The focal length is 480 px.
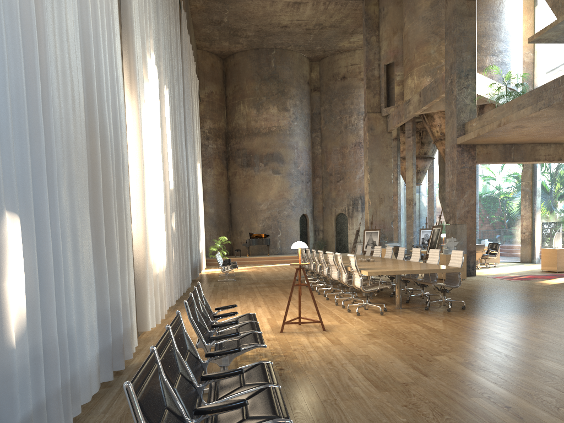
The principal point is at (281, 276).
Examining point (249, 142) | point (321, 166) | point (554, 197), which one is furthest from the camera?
point (554, 197)

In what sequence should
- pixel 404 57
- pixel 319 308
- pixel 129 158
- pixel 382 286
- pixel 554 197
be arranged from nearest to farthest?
pixel 129 158
pixel 382 286
pixel 319 308
pixel 404 57
pixel 554 197

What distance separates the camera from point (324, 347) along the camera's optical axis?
19.4ft

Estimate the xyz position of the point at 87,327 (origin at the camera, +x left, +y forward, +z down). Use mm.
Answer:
(1577, 3921, 409)

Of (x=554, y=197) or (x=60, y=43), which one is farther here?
(x=554, y=197)

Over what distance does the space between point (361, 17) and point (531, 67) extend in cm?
844

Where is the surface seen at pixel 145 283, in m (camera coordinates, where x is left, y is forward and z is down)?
(1.92, 6.81, 0.09)

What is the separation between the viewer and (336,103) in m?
27.6

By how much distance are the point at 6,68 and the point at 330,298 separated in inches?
331

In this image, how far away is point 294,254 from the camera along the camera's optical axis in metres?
26.9

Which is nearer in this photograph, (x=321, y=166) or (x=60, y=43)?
(x=60, y=43)

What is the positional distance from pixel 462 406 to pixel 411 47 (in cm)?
1752

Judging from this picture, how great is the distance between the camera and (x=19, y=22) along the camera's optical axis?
110 inches

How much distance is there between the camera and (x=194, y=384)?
3002mm

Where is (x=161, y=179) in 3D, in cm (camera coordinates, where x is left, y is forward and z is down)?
(216, 865, -173)

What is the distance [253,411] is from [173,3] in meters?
12.6

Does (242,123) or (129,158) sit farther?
(242,123)

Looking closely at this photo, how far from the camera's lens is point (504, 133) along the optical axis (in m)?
12.5

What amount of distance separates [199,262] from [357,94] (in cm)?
1513

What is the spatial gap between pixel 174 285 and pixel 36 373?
7.15 meters

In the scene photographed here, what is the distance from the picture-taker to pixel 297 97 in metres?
27.1

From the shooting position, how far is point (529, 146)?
14259 millimetres

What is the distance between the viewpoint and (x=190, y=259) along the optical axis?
14314 millimetres
